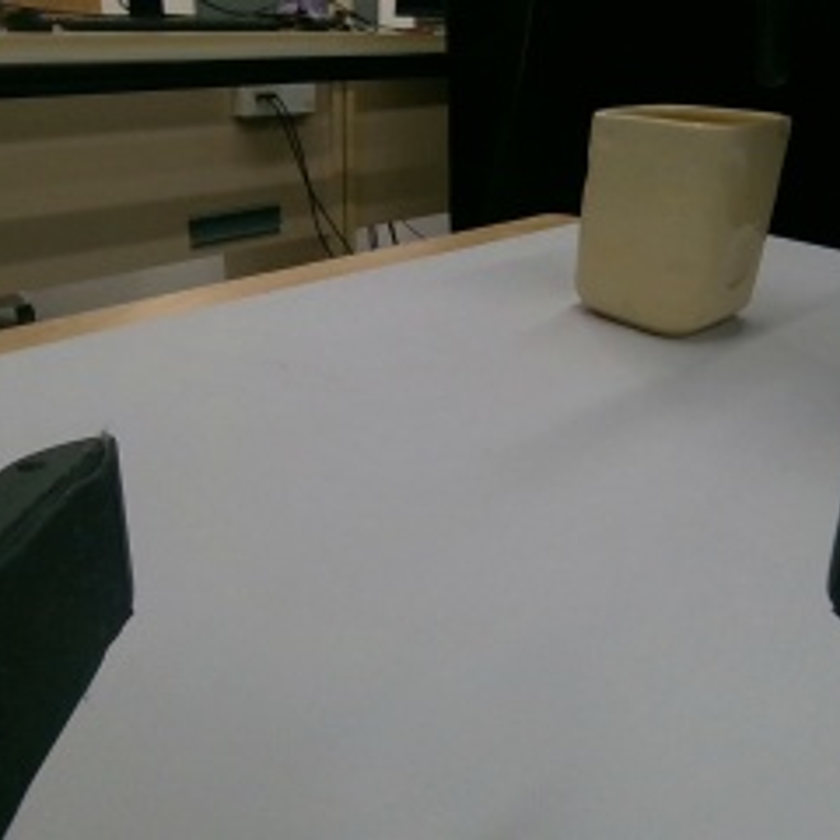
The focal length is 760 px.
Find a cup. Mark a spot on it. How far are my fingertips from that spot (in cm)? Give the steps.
Where the fingertips would meet: at (461, 470), depth ≈ 11.4 cm
Cup: at (687, 159), depth ≈ 36.6 cm
Forward = object depth - fingertip depth = 36.6 - 11.4 = 25.2 cm
Right of the fingertips ≈ 13.1 cm
Down from the fingertips ≈ -13.4 cm
Straight-line distance = sqrt(forward^2 + right^2 + down^2) = sqrt(25.2^2 + 13.1^2 + (-13.4)^2) = 31.4 cm
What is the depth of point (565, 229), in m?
0.626
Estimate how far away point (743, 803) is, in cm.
16.7
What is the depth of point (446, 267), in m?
0.527
